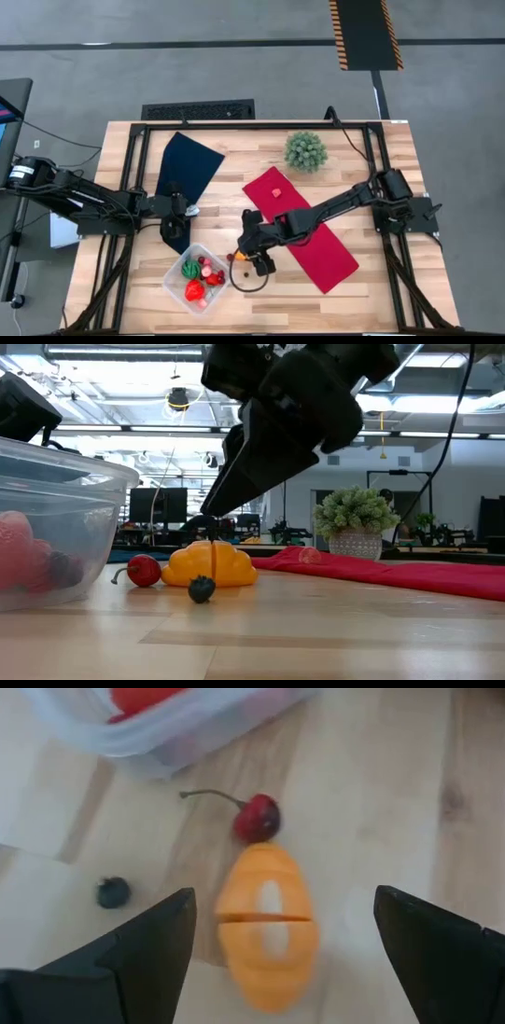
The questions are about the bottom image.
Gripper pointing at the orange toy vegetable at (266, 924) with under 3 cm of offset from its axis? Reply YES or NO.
YES
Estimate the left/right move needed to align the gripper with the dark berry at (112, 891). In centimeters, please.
8 cm left
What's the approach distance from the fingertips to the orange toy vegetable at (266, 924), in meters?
0.01 m
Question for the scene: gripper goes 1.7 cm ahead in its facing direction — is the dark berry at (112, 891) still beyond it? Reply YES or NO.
YES
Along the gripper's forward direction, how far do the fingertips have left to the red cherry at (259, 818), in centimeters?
6 cm
